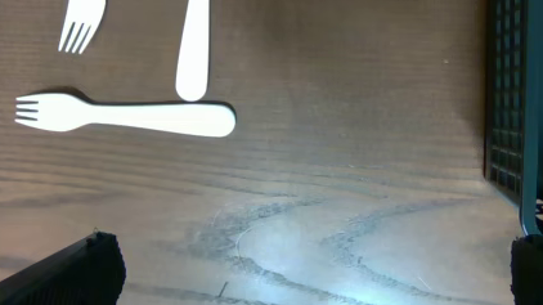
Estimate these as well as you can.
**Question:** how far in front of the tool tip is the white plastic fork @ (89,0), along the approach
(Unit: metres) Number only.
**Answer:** 0.232

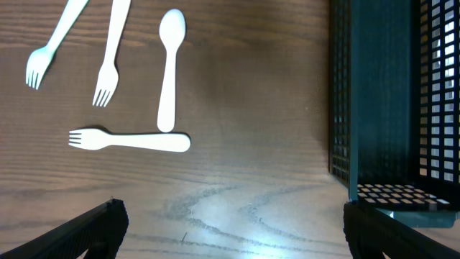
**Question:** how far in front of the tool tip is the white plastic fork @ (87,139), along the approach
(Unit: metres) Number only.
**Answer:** 0.195

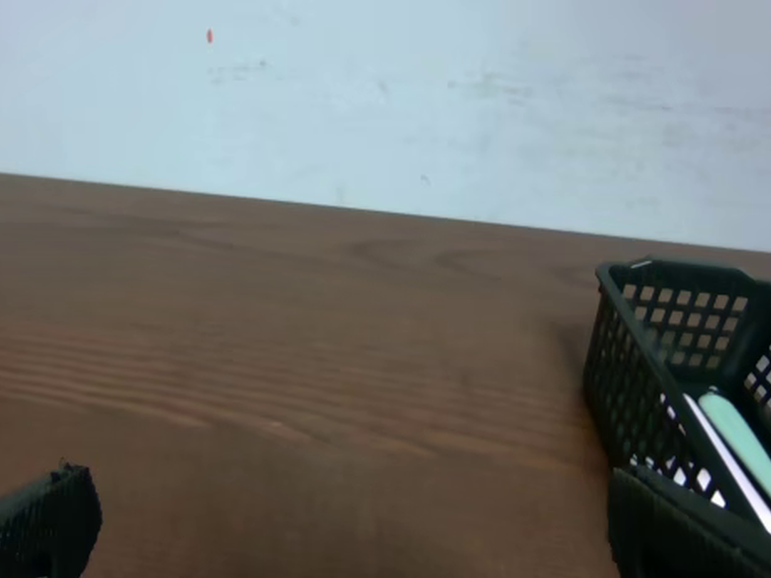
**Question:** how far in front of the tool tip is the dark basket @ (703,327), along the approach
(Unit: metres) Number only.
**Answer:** 0.252

